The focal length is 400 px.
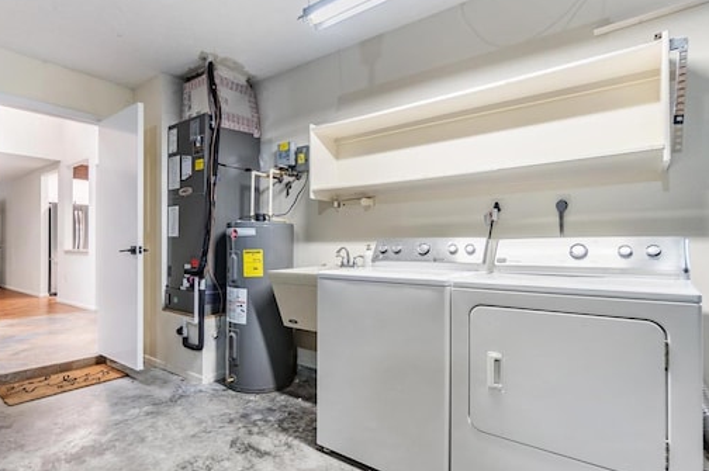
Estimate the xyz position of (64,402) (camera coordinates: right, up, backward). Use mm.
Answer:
(-1992, -1147, -2518)

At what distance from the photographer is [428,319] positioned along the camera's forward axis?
5.57 feet

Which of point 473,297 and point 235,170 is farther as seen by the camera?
point 235,170

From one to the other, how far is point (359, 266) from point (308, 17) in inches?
60.3

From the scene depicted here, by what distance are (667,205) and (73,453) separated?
312 centimetres

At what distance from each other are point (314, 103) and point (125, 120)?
4.84ft

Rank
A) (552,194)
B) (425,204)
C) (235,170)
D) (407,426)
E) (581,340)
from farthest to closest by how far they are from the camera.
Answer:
(235,170)
(425,204)
(552,194)
(407,426)
(581,340)

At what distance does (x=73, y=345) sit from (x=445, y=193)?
391 centimetres

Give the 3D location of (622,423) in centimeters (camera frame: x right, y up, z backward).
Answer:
(86, -62, -136)

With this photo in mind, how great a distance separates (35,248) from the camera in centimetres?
720

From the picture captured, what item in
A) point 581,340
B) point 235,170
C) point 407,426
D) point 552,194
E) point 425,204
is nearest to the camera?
point 581,340

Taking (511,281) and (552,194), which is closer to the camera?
(511,281)

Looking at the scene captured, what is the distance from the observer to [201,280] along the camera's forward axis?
9.54 feet

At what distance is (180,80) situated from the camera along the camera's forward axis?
3.51 meters

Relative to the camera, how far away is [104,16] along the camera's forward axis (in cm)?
251

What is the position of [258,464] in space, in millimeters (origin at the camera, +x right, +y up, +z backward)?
(-475, -1123, -1868)

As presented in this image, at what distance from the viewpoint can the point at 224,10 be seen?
8.28 ft

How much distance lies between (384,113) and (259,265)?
133 centimetres

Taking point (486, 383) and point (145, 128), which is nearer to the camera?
point (486, 383)

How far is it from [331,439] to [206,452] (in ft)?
2.16

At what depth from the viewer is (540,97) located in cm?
222

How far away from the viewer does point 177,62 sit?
10.5ft

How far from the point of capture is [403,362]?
68.8 inches
